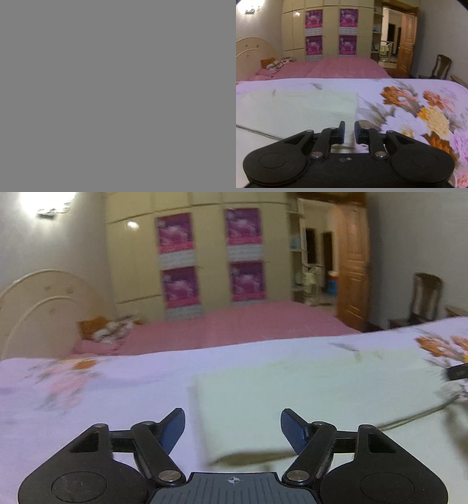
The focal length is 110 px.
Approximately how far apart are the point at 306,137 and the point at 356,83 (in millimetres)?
301

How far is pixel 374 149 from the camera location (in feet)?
0.202

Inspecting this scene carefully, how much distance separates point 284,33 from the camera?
1.759 m

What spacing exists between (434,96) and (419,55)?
2525 millimetres

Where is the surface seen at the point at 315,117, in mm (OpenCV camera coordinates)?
(-70, 39, 212)

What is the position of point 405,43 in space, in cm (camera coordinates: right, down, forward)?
(151.4, -150.7, 239.0)

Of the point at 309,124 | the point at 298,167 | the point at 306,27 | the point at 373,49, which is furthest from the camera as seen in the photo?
the point at 373,49

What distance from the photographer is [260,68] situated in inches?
48.55

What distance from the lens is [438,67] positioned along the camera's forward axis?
1.522 metres

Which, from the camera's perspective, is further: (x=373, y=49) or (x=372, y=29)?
(x=373, y=49)

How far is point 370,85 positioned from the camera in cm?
35.1

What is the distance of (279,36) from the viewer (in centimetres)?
168.5

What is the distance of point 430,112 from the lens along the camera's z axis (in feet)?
0.793

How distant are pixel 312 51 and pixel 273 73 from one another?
3.590 feet

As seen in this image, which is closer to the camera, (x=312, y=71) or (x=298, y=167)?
(x=298, y=167)

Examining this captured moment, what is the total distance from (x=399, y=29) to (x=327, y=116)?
564.6cm

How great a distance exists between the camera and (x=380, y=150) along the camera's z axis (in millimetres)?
61

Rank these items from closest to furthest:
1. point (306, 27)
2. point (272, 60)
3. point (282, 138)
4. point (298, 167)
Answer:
point (298, 167) < point (282, 138) < point (272, 60) < point (306, 27)

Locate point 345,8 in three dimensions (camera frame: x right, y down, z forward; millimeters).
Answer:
(-85, -1859, 1628)

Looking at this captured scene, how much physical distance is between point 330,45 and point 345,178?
7.857 ft

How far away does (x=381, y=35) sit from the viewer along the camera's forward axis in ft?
7.617

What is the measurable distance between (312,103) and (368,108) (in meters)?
0.136

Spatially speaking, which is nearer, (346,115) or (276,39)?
(346,115)
